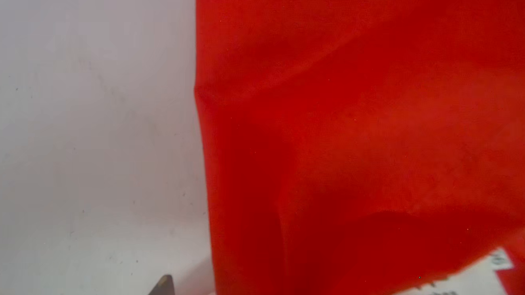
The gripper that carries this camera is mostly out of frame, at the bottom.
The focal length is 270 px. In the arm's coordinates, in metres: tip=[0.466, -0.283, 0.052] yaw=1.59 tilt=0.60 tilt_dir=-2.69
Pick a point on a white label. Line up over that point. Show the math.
White label: pixel (472, 290)
Where the gripper would land: (262, 260)
Error right in the image ≈ 0.081 m
Error up in the image ≈ -0.002 m
Image right, in the arm's axes = (cos(yaw), sin(yaw)) = (cos(1.59), sin(1.59)) = (-0.019, 1.000)
Image up, in the arm's axes = (-sin(yaw), cos(yaw)) = (-1.000, -0.019)
Move = error right * image right + error up * image up = 0.081 * (-0.019, 1.000) + (-0.002) * (-1.000, -0.019) = (0.000, 0.081) m
New position = tip + move = (0.466, -0.283) + (0.000, 0.081) = (0.466, -0.202) m
Distance to move = sqrt(0.000^2 + 0.081^2) = 0.081 m
Lined up to begin with (within 0.02 m)? 0.081 >= 0.02, so no
